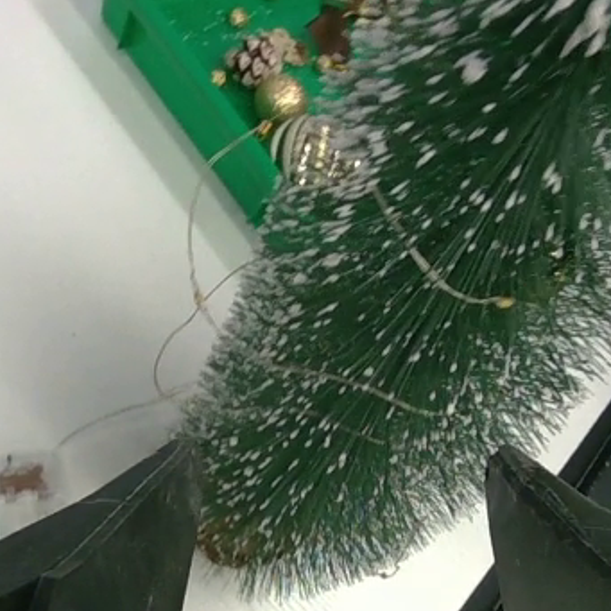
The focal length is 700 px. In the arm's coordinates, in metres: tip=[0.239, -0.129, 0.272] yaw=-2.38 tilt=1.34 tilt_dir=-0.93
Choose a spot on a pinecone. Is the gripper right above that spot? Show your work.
Pinecone: pixel (257, 60)
Where the gripper would land: (121, 601)
Offset right in the image ≈ 0.040 m
Offset up in the image ≈ 0.367 m
Image right, in the arm's axes = (cos(yaw), sin(yaw)) = (cos(-2.38), sin(-2.38)) = (-0.724, -0.690)
Image up, in the arm's axes = (-sin(yaw), cos(yaw)) = (0.690, -0.724)
Move = offset right × image right + offset up × image up = 0.040 × (-0.724, -0.690) + 0.367 × (0.690, -0.724) = (0.224, -0.293) m
Target = tip + move = (0.239, -0.129) + (0.224, -0.293) = (0.463, -0.422) m
Distance to move = √(0.224² + (-0.293)²) = 0.369 m
Lined up (within 0.02 m)? 0.369 ≥ 0.02, so no
